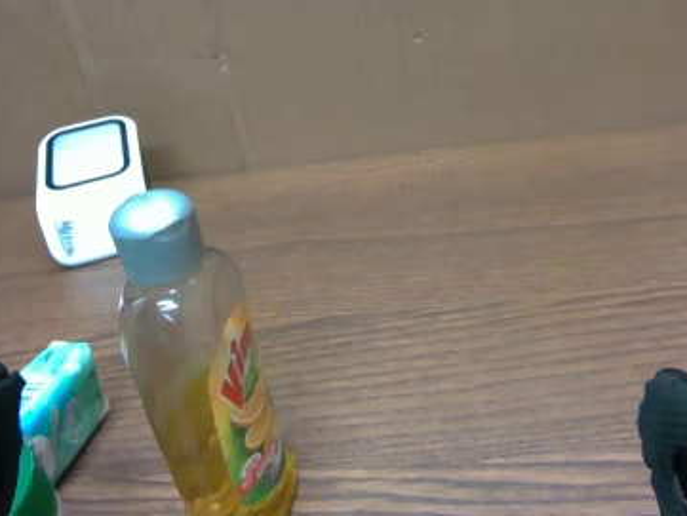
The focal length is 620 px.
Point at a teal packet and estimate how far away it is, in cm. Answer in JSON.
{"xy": [61, 410], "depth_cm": 32.0}
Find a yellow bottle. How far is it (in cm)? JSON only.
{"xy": [189, 343], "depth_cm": 23.0}
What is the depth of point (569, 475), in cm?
28.2
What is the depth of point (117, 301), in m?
0.471
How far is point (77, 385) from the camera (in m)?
0.333
